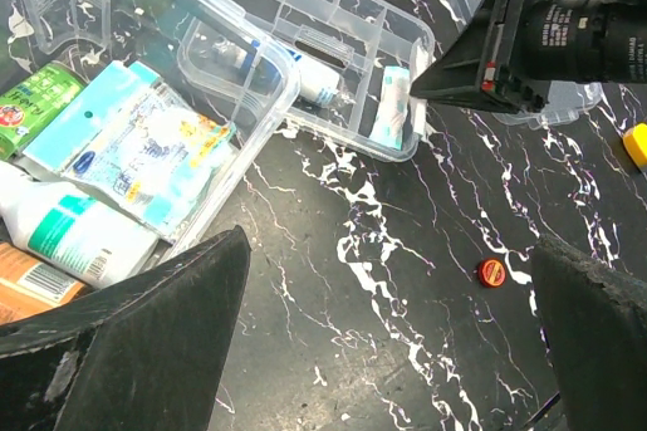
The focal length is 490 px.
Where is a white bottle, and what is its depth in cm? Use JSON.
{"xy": [54, 221], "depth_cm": 27.3}
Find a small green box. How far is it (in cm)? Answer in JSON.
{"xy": [34, 102], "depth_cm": 30.4}
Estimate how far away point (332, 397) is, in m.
0.356
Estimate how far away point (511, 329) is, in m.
0.448
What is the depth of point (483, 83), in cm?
34.3
